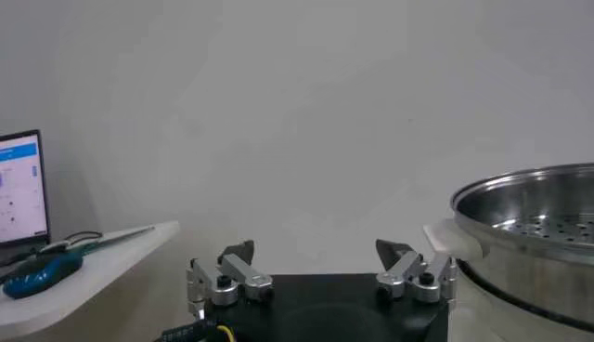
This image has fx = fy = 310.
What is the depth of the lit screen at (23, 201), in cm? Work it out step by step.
Physical span: about 21.1 cm
Edges: (23, 138), (23, 238)
Span in the image = 238 - 138 = 100 px
Distance = focal length * physical span / span in the image = 310 * 21.1 / 100 = 65.4 cm
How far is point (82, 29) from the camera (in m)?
0.652
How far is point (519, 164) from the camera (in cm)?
61.6
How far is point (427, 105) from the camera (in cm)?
61.6
